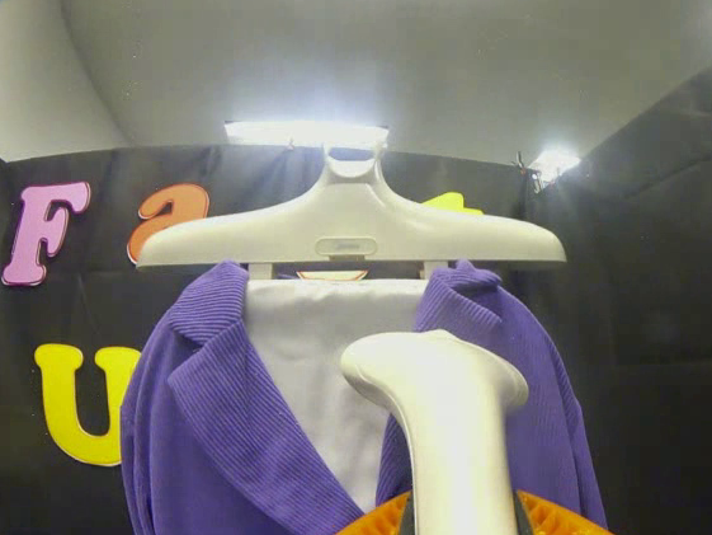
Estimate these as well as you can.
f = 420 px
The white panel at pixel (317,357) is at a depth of 11.7 inches.
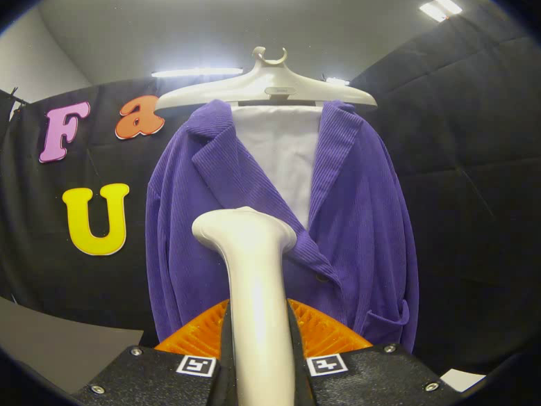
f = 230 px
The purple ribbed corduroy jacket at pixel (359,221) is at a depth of 11.4 inches.
